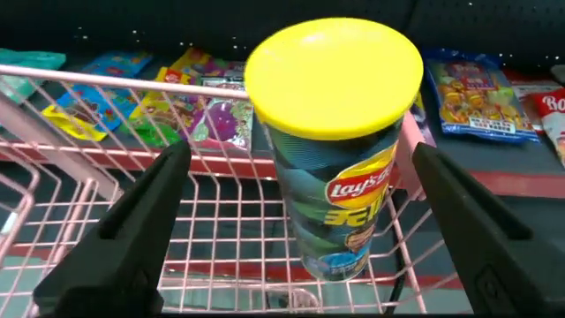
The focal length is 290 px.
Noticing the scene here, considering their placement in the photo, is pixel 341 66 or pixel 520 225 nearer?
pixel 520 225

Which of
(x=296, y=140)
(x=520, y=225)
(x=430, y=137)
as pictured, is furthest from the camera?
(x=430, y=137)

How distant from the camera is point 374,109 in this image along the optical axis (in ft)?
0.339

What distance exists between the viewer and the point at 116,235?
0.082 metres

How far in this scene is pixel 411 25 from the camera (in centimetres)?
56.9

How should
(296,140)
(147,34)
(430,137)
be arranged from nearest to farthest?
1. (296,140)
2. (430,137)
3. (147,34)

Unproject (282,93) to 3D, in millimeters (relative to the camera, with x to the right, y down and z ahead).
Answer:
(-1, -28, 111)

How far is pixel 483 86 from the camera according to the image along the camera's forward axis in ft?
1.761

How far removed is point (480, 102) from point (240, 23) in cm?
47.1

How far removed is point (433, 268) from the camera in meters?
0.784

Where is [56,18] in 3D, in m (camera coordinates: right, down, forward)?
(-0.445, -0.289, 0.551)

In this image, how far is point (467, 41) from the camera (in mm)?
598

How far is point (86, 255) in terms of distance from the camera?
0.073 m

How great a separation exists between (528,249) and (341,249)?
0.398ft

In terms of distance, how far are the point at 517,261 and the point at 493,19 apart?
2.228 ft

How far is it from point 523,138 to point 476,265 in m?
0.514

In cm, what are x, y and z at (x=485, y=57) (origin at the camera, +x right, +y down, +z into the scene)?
(42.1, -22.8, 59.9)

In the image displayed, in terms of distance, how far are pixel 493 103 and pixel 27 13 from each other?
886 millimetres

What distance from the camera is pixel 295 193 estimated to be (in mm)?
149

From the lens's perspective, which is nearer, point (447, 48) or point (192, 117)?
point (192, 117)

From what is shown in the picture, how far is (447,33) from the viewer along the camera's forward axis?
22.93 inches
